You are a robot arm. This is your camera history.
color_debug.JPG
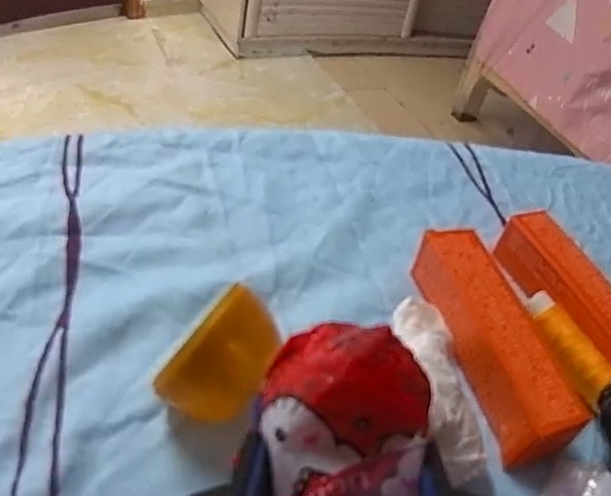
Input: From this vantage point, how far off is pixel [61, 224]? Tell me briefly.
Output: Depth: 207 mm.
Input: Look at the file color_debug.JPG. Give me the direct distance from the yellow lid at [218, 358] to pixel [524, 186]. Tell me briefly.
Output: ~214 mm
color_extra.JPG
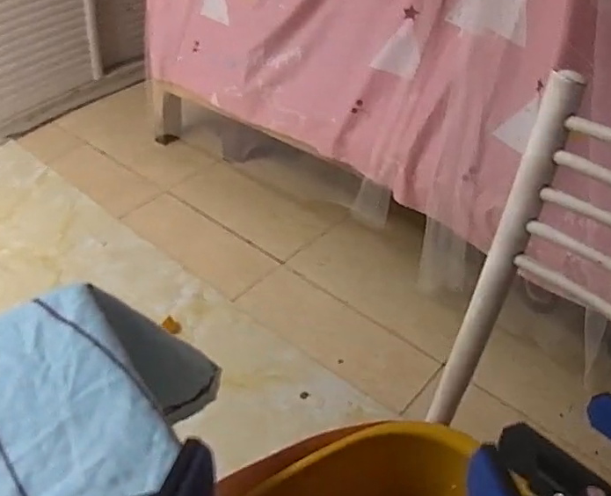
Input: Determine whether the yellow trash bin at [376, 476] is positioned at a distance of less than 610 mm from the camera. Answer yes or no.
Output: Yes
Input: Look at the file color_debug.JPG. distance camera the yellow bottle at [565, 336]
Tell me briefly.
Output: It's roughly 188 mm from the lens.
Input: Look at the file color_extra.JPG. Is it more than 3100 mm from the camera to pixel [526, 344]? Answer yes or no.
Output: No
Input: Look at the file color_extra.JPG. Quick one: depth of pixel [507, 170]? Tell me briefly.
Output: Pixel [507, 170] sits about 1111 mm away.
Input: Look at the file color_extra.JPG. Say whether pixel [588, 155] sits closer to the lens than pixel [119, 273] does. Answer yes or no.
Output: Yes
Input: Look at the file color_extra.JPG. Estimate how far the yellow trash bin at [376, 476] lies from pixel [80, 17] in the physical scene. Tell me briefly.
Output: They're about 2126 mm apart.
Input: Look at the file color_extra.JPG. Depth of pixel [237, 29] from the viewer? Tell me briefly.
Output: It's about 1429 mm away.
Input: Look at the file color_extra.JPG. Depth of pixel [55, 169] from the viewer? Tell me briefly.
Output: Roughly 1748 mm.
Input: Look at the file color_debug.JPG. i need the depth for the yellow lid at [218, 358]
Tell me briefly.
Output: 140 mm.
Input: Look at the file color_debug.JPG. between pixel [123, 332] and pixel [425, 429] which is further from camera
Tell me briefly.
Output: Probably pixel [123, 332].
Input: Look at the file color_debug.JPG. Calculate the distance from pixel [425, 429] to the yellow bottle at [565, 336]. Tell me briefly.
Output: Roughly 111 mm.
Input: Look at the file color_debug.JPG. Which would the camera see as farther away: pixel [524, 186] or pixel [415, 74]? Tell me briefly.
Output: Pixel [415, 74] is farther.
